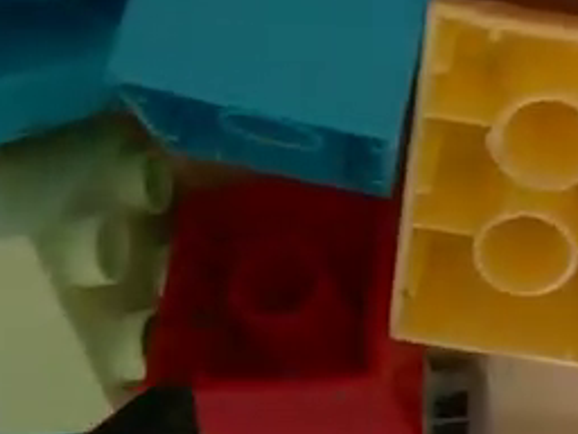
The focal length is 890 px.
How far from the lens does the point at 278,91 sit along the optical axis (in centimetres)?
9.7

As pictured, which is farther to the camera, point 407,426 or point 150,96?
point 407,426

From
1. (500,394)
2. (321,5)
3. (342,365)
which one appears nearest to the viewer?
(321,5)

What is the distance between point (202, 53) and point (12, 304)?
44 millimetres

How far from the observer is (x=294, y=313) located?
12.2cm

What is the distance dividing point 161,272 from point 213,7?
0.048 m

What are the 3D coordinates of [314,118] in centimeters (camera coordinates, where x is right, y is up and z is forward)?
(0.3, 1.1, 9.6)

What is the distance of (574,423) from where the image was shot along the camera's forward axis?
15.6 cm

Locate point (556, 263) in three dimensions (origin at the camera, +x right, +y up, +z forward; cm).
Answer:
(3.3, -0.6, 10.6)

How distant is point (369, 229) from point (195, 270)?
0.025 meters

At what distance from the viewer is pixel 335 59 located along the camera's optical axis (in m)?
0.096

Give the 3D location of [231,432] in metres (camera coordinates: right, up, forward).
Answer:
(-0.007, -0.029, 0.128)

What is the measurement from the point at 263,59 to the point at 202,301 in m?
0.042

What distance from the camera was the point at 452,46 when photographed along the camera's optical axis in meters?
0.097

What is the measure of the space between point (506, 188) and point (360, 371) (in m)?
0.031

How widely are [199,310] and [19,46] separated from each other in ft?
0.141

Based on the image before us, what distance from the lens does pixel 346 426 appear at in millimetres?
125

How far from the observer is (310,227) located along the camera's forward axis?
0.129 meters

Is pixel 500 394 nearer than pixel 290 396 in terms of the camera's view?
No

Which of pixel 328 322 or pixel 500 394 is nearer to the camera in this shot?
pixel 328 322

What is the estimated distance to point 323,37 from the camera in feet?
0.316

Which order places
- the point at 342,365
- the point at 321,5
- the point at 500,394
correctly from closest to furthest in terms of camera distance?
the point at 321,5 < the point at 342,365 < the point at 500,394

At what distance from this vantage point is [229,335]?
0.407ft
